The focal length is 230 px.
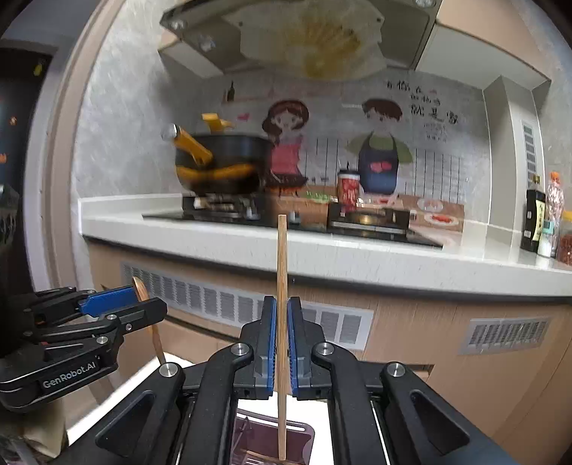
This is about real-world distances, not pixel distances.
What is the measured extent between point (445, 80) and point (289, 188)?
895 millimetres

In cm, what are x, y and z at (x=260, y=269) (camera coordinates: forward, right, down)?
(38.5, -4.2, 6.2)

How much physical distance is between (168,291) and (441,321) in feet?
1.79

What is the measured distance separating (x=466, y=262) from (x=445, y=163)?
0.69m

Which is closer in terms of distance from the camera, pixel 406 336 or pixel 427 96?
pixel 406 336

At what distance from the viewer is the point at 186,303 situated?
0.44 meters

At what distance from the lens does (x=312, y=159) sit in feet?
2.93

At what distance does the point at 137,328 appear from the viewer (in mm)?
126

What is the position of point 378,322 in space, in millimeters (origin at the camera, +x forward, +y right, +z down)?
(342, 154, 146)

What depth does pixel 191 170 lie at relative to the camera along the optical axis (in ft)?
1.90

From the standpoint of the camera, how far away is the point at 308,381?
67mm

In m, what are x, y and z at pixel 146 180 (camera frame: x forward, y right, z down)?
(0.776, -0.542, -0.207)

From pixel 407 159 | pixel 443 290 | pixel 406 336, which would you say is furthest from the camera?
pixel 407 159

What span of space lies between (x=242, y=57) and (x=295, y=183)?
63.0cm

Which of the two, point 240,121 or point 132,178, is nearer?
point 132,178

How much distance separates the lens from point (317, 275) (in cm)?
33.5

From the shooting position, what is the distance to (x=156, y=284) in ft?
1.51

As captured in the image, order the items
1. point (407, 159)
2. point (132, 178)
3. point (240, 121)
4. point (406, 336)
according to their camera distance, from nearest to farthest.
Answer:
point (406, 336) < point (132, 178) < point (407, 159) < point (240, 121)

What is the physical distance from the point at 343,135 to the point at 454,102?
1.818 ft

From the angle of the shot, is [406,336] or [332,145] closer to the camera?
[406,336]

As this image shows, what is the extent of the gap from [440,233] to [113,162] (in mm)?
1212

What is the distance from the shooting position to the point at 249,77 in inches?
35.83

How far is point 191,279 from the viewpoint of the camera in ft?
1.40
